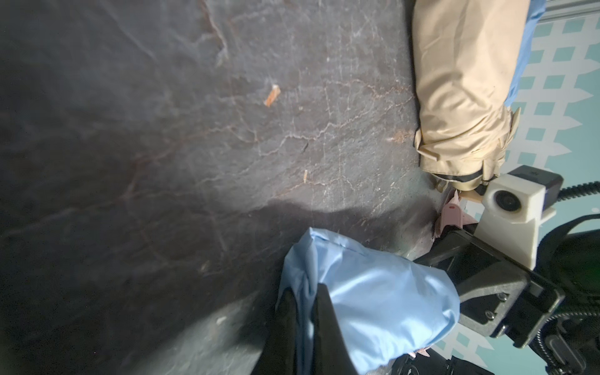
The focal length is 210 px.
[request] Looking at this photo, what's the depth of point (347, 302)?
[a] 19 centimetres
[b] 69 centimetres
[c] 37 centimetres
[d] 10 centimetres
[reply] [d] 10 centimetres
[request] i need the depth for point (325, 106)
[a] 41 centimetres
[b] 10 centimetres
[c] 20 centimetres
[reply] [b] 10 centimetres
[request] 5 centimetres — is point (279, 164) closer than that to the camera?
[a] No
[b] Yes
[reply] [a] No
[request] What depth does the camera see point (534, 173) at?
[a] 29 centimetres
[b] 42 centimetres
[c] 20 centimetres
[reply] [c] 20 centimetres
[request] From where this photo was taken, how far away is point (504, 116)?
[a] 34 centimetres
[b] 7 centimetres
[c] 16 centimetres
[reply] [c] 16 centimetres
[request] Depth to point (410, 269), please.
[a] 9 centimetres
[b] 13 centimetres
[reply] [b] 13 centimetres
